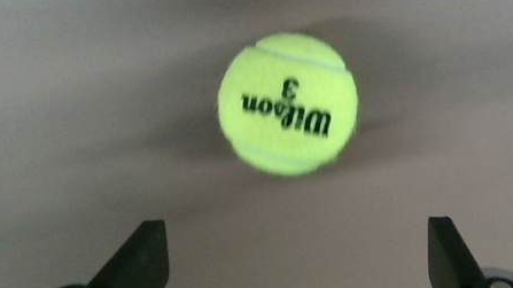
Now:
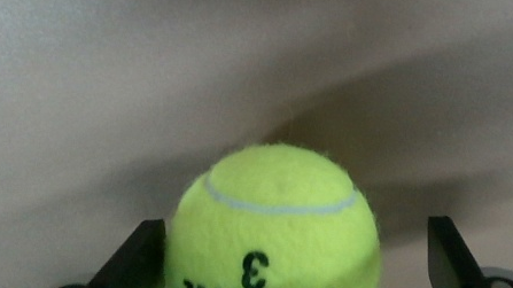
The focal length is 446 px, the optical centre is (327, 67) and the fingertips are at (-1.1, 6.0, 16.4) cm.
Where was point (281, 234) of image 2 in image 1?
[307, 72]
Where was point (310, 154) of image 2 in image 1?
[320, 42]
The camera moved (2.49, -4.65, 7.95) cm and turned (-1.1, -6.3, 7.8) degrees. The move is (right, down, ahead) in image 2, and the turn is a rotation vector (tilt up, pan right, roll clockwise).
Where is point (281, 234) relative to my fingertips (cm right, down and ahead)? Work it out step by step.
In image 1: (307, 72)
Lens distortion: small
Without the rotation = (307, 72) rotated by (1.1, 6.3, -7.8) degrees = (356, 63)
Shift in y = 63 − 234 = -171 px
Pixels from centre = 63 − 67 = -4 px
Depth = (focal length × move down − pixels from centre × move ahead) ÷ shift = (446 × (-4.65) − (-4) × 7.95) ÷ (-171) = (-2073.9 − (-31.8)) ÷ (-171) = -2042.1 ÷ (-171) = 11.9 cm
Right of the camera = (x − centre x) × depth ÷ focal length = (281 − 327) × 11.9 ÷ 446 = -1.2 cm
Down from the camera = (y − centre y) × depth ÷ focal length = (234 − 67) × 11.9 ÷ 446 = 4.5 cm
Offset = (right, down, depth) − fingertips = (-1.2, 4.5, 11.9) − (-1.1, 6.0, 16.4) = (-0.1, -1.5, -4.5) cm
Would the fingertips close on that exact spot? no
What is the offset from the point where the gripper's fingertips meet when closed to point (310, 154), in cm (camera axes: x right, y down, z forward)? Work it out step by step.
In image 1: (320, 42)
Lens distortion: small
Without the rotation = (320, 42) rotated by (1.1, 6.3, -7.8) degrees = (365, 31)
Shift in y = 31 − 154 = -123 px
Pixels from centre = 31 − 67 = -36 px
Depth = (focal length × move down − pixels from centre × move ahead) ÷ shift = (446 × (-4.65) − (-36) × 7.95) ÷ (-123) = (-2073.9 − (-286.2)) ÷ (-123) = -1787.7 ÷ (-123) = 14.5 cm
Right of the camera = (x − centre x) × depth ÷ focal length = (310 − 327) × 14.5 ÷ 446 = -0.6 cm
Down from the camera = (y − centre y) × depth ÷ focal length = (154 − 67) × 14.5 ÷ 446 = 2.8 cm
Offset = (right, down, depth) − fingertips = (-0.6, 2.8, 14.5) − (-1.1, 6.0, 16.4) = (0.5, -3.2, -1.9) cm
Would the fingertips close on that exact spot? no
